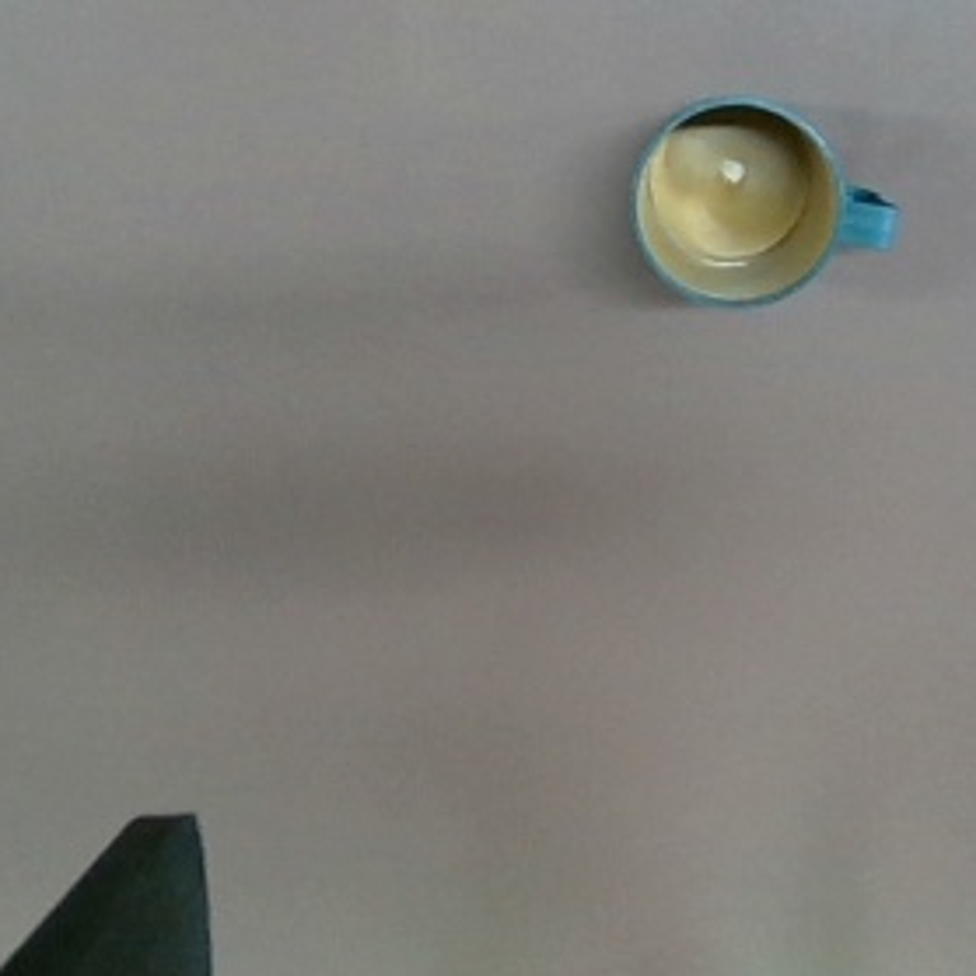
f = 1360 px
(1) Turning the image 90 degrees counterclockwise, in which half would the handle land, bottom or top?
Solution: top
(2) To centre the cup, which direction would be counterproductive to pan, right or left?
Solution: left
